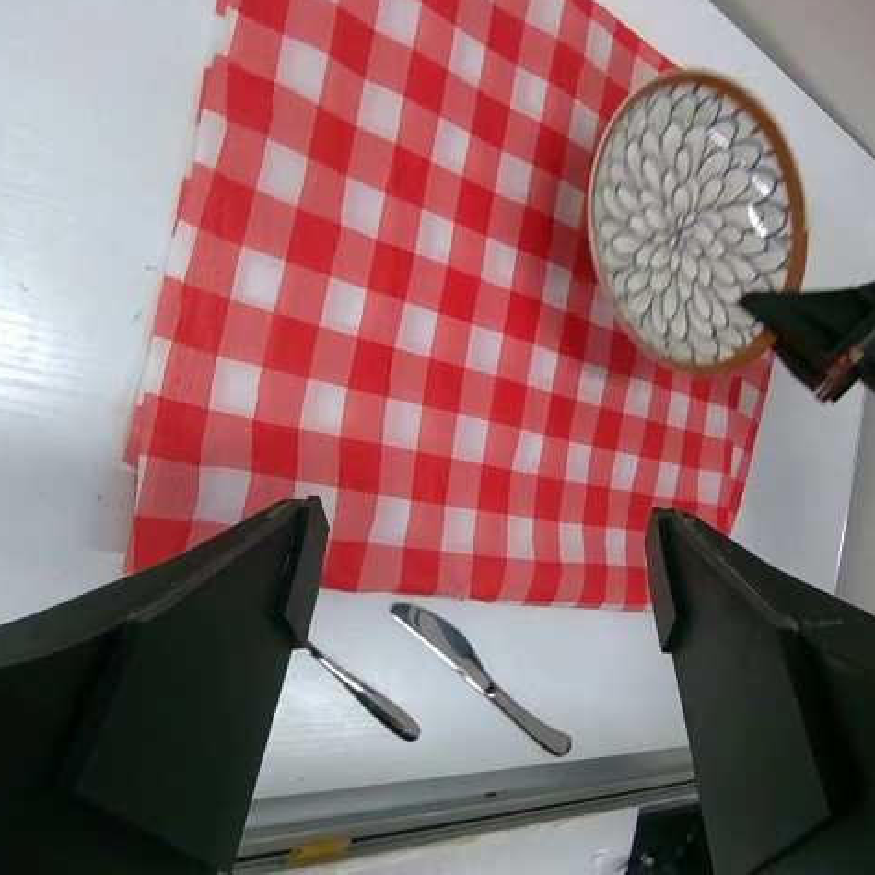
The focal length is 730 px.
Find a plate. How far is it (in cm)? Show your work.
Pixel: (697, 203)
Edge pixels: (697, 72), (697, 371)
Span in the image = 371 − 72 = 299 px
True span ≈ 20.0 cm
Distance = focal length × true span ÷ span in the image = 730 × 20.0 ÷ 299 = 48.8 cm
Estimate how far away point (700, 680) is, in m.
0.118
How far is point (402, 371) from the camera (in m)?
0.481
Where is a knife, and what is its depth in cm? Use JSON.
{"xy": [433, 630], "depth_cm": 51.5}
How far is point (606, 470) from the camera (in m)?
0.608
